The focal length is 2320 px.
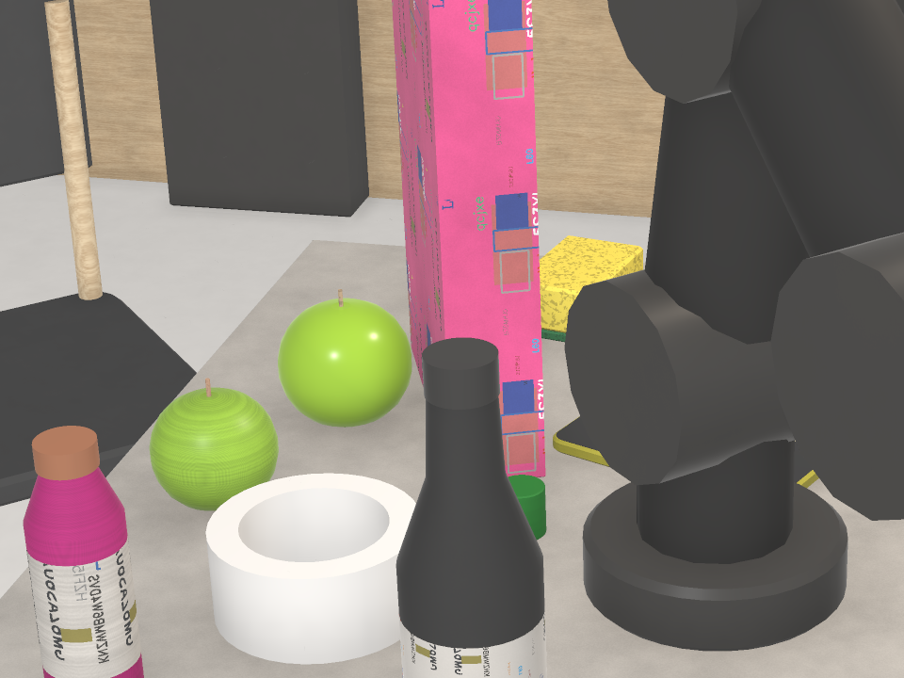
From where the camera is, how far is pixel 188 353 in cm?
367.8

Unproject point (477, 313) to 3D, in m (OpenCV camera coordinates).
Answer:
(0.014, -0.014, 1.249)

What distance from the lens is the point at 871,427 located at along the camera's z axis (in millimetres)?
837

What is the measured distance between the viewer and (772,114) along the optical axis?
3.051ft

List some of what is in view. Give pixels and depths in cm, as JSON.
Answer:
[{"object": "bottle", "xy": [468, 535], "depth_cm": 91.2}]

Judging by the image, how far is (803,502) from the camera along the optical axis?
1185 mm

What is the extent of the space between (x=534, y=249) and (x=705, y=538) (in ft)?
0.653

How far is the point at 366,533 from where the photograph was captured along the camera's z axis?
1196 mm

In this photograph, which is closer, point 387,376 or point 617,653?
point 617,653

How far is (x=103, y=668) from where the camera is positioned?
3.597 feet

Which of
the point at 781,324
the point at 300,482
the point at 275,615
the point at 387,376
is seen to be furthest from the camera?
the point at 387,376

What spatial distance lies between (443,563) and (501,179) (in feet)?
1.152

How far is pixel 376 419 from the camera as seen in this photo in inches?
53.20

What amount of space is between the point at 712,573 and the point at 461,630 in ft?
0.781

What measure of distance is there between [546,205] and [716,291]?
3.117 m

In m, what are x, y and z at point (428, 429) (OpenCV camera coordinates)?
(-0.009, 0.036, 0.910)

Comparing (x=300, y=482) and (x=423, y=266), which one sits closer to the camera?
(x=300, y=482)

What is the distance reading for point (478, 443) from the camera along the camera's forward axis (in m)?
0.904
